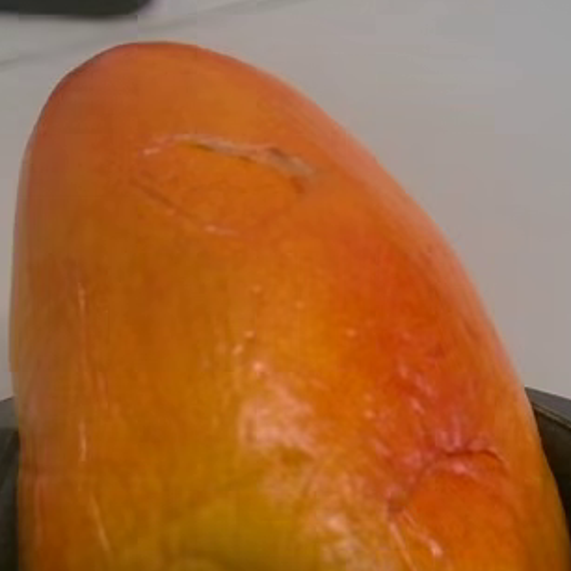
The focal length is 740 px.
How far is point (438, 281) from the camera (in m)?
0.068
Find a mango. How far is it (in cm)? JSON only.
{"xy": [285, 454], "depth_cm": 5.6}
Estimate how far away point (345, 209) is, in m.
0.067
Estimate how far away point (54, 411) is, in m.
0.062
